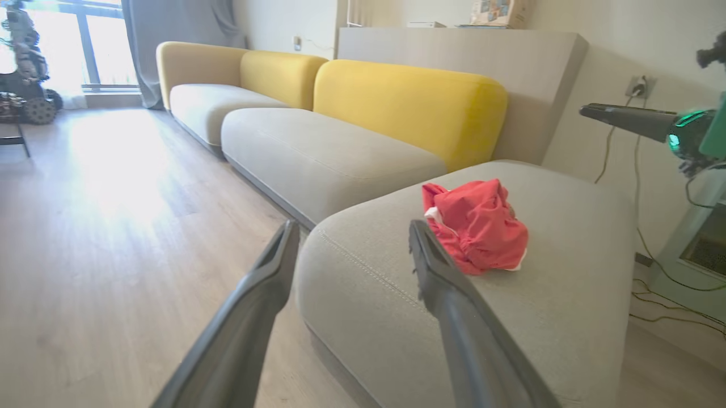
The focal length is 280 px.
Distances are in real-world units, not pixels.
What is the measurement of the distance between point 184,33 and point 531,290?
3547 millimetres

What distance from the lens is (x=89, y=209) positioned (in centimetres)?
109.1

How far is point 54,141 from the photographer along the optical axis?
170.8cm

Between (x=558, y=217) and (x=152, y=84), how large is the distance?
11.290 ft

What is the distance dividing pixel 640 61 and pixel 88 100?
4041 millimetres

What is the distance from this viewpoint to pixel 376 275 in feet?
1.54

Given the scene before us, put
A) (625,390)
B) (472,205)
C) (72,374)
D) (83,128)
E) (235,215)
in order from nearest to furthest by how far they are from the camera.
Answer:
(472,205) < (72,374) < (625,390) < (235,215) < (83,128)

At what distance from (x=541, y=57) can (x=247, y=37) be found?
2.93 metres

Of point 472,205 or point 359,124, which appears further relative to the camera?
point 359,124

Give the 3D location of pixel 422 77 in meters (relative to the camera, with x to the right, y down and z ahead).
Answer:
(0.277, -0.536, 1.252)

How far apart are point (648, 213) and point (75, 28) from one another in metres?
4.41

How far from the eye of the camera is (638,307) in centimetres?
102.0

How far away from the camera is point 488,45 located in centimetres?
126.7

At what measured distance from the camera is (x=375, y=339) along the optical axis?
0.45 metres

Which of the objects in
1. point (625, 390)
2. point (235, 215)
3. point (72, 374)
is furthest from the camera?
point (235, 215)

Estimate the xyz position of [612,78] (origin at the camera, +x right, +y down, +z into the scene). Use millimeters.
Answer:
(1067, -499, 1127)

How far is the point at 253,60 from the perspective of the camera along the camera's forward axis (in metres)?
2.33

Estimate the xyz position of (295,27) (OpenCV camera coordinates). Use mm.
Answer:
(-544, -1415, 2309)

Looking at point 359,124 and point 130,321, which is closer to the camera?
point 130,321

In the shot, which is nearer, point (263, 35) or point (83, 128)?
point (83, 128)

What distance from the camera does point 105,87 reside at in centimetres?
267.9

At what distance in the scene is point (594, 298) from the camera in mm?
428

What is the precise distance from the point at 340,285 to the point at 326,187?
0.46 m
